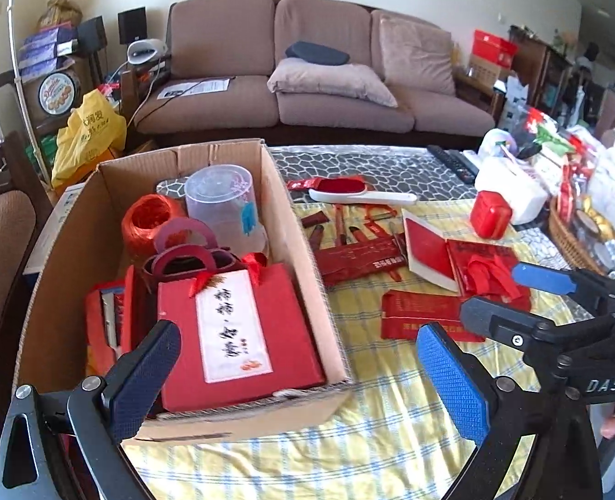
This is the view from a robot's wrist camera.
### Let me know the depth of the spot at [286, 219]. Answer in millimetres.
About 288 mm.

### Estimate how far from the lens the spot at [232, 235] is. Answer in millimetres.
Roughly 341 mm.

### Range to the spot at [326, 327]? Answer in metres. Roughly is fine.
Approximately 0.19 m.

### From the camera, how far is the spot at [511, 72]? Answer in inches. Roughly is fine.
Its depth is about 59 in.

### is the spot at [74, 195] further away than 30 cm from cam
yep

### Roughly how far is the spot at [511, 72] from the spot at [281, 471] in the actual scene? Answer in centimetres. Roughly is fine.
~268 cm

